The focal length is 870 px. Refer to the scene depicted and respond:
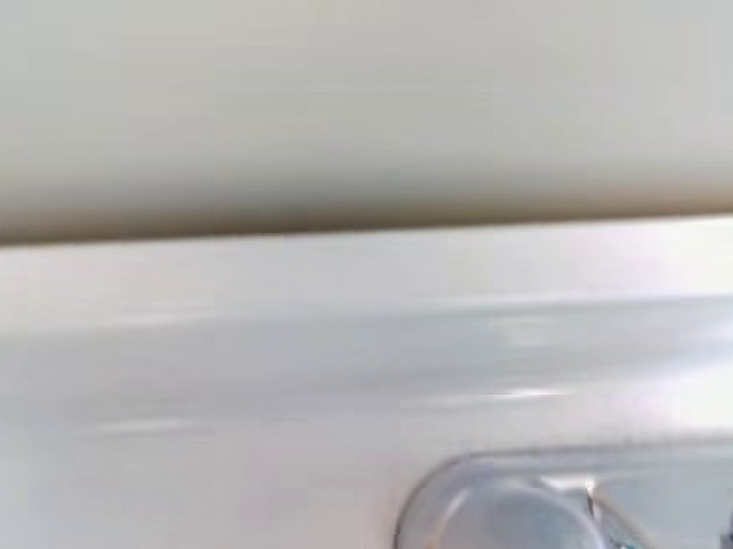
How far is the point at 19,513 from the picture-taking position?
0.228 metres

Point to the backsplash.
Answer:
[372, 270]

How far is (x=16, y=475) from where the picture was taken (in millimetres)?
230

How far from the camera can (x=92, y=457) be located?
9.17 inches

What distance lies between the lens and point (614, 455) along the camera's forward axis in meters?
0.248

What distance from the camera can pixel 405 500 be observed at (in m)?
0.239

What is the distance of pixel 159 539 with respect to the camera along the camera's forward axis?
0.230m
